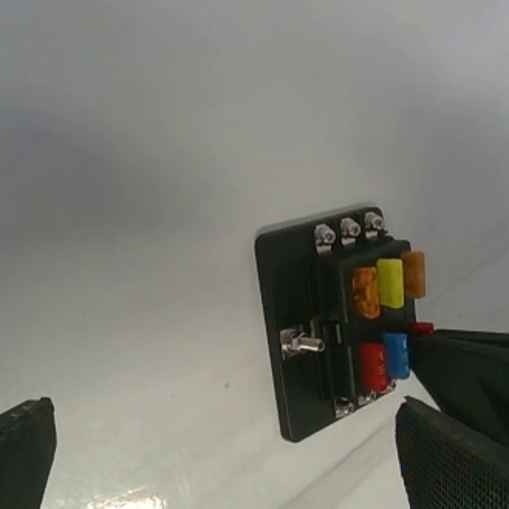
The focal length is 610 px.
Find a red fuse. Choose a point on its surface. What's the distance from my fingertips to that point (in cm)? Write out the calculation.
Where the fingertips would meet: at (199, 407), depth ~ 15.0 cm
Red fuse: at (373, 353), depth ~ 22.1 cm
Forward = object depth - fingertip depth = 22.1 - 15.0 = 7.1 cm
Right of the fingertips ~ 6.1 cm
Down from the fingertips ~ -1.1 cm
Straight-line distance = sqrt(forward**2 + right**2 + down**2) = sqrt(7.1**2 + 6.1**2 + (-1.1)**2) = 9.4 cm
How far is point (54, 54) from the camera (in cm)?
16.3
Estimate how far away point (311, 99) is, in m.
0.222
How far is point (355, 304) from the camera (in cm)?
21.8
